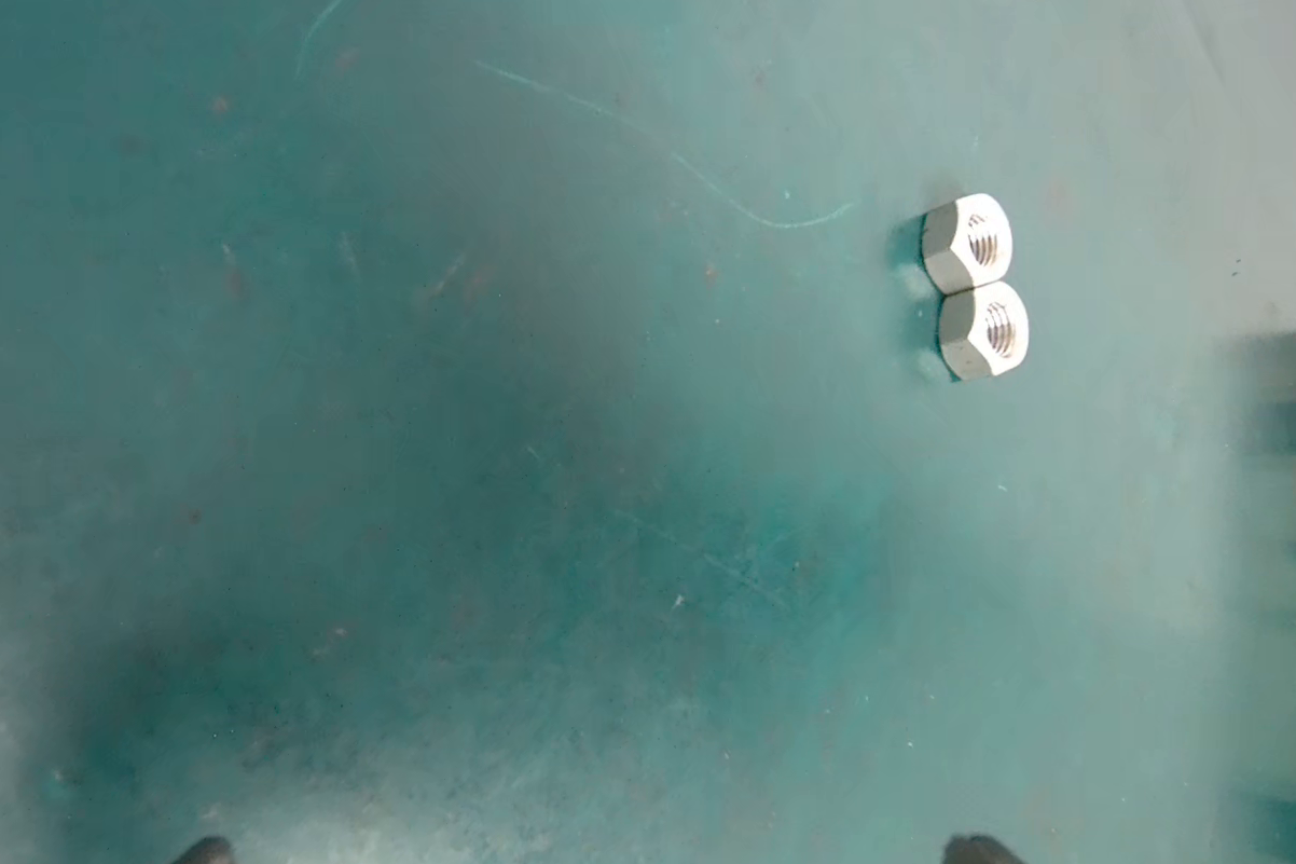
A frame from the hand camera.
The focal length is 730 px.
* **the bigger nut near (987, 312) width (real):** 0.026 m
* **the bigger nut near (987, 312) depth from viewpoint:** 0.199 m
